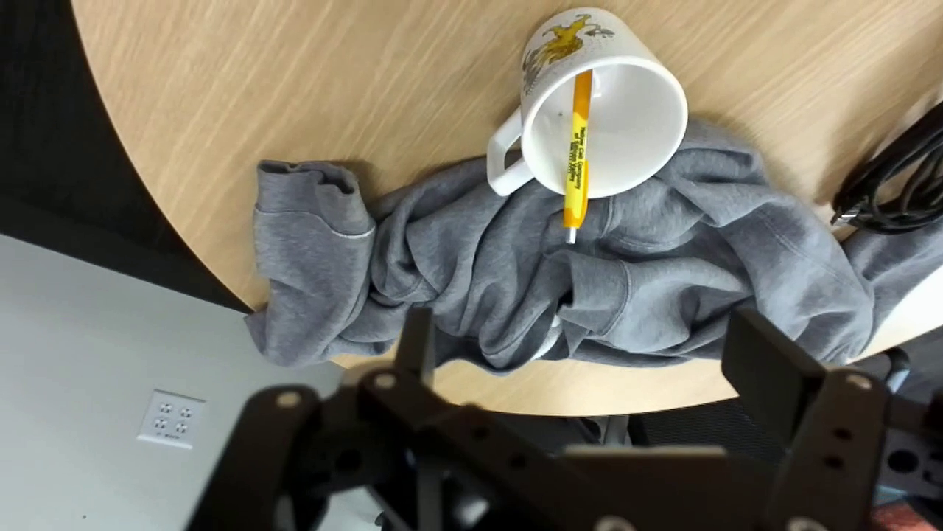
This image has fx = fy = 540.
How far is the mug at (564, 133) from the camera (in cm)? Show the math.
Real span ~ 11.6 cm
Edges: (502, 196), (647, 50)
Apparent span = sqrt((647 - 502)**2 + (196 - 50)**2) = 206 px
Depth = focal length * real span / apparent span = 540 * 11.6 / 206 = 30.4 cm
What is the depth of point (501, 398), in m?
0.706
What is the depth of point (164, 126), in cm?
38.4
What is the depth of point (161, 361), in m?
1.331
